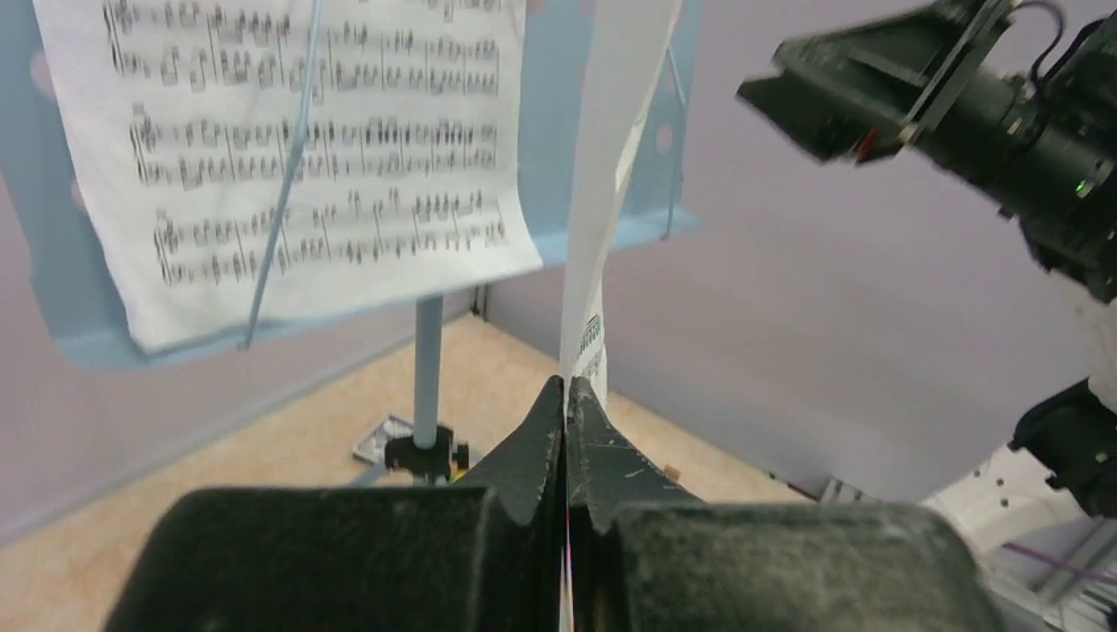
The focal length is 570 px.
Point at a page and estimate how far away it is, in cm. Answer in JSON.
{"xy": [179, 75], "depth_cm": 22.5}
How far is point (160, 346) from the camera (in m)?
0.232
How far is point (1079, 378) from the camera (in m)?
0.676
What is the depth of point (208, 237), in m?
0.240
